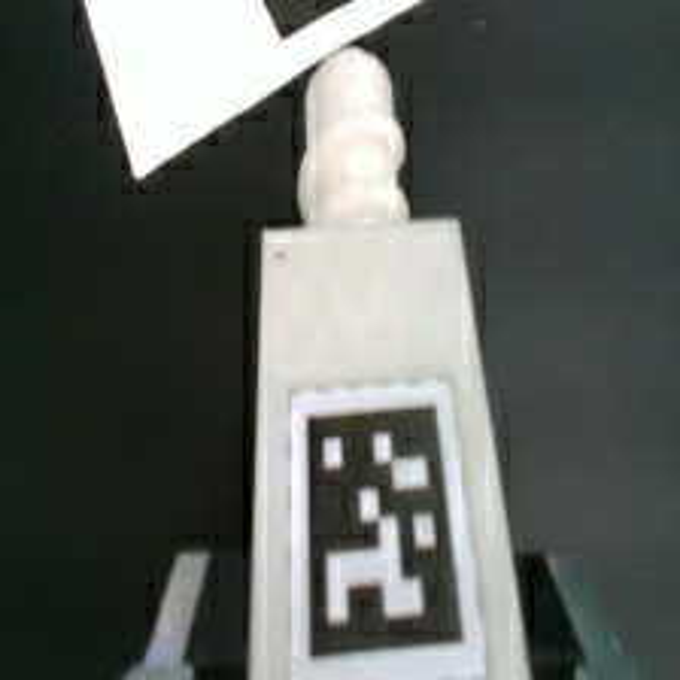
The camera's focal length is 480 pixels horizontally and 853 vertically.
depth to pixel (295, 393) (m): 0.072
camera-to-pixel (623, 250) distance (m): 0.131
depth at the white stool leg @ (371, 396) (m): 0.072
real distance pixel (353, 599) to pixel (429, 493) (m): 0.014
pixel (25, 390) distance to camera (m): 0.110
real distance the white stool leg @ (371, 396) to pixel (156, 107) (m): 0.103
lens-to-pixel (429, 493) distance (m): 0.067
